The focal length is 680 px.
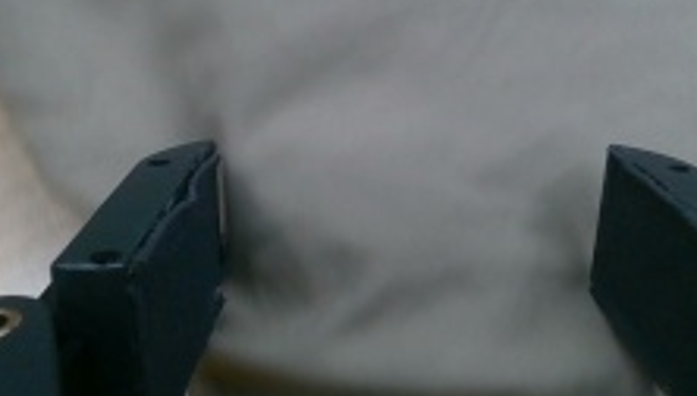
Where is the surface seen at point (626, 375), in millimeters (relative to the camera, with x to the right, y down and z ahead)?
(37, 24, 93)

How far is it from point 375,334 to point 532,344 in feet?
0.069

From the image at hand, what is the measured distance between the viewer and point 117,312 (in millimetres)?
67

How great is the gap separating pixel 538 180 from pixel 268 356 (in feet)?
0.154

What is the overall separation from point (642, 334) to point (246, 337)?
5.0 cm

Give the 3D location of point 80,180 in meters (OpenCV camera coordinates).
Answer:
(-0.044, -0.003, 0.112)

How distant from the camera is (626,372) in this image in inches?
3.67

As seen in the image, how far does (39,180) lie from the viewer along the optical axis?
0.461ft

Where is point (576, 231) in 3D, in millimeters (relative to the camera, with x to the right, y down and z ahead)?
(33, 5, 100)

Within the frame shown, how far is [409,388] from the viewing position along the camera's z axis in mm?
91

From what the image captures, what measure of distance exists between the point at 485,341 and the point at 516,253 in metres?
0.013

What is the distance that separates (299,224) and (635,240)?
0.142 feet

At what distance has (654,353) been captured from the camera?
81 millimetres

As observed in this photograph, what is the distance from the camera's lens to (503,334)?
93 millimetres

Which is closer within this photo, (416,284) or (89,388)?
(89,388)

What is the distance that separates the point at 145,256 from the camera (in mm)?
69

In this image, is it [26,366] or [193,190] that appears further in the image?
[193,190]

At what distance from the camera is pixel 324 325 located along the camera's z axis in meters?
0.092

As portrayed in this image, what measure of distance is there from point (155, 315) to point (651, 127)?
3.48 inches

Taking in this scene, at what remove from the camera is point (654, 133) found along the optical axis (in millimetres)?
116
